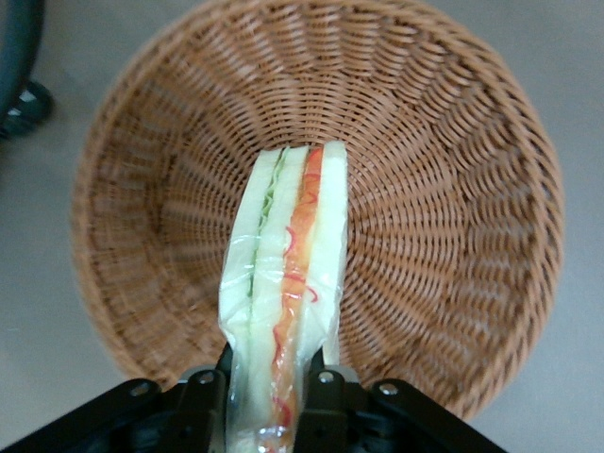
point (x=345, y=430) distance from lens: 8.7cm.
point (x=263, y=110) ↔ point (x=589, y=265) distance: 24.7cm.
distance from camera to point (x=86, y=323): 29.6cm.
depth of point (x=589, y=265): 25.0cm.
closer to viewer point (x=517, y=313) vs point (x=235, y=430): Point (x=235, y=430).
